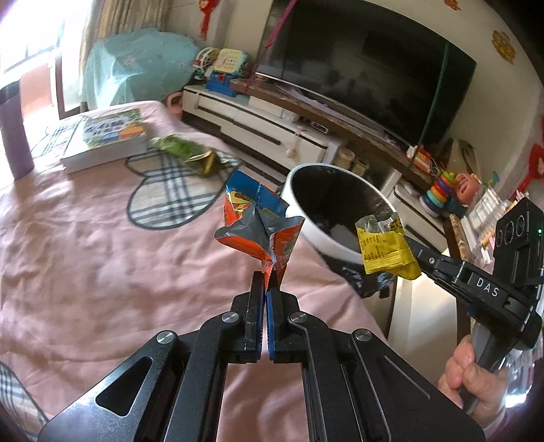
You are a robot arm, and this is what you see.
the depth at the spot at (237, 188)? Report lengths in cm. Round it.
approximately 13 centimetres
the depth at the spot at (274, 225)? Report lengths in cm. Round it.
approximately 12 centimetres
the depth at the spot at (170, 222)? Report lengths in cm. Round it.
approximately 22 centimetres
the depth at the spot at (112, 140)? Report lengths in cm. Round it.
approximately 26 centimetres
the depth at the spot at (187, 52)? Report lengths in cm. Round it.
approximately 114 centimetres
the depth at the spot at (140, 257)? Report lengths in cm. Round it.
approximately 18 centimetres
